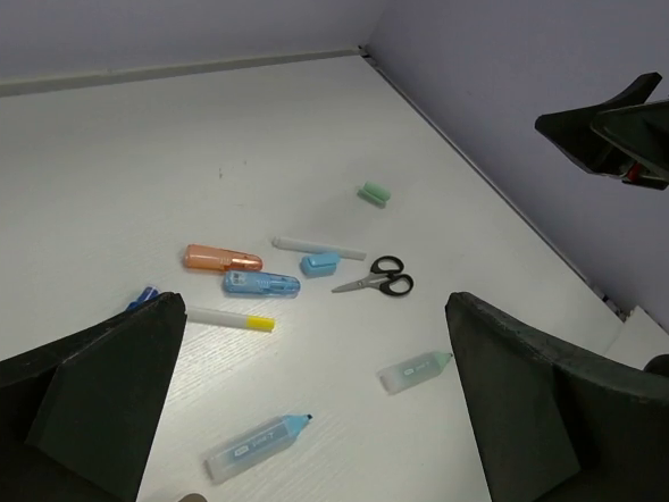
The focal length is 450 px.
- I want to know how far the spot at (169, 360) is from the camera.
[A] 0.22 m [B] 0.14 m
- B
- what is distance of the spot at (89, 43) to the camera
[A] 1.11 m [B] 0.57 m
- B
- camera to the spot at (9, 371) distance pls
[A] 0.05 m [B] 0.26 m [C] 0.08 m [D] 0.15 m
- C
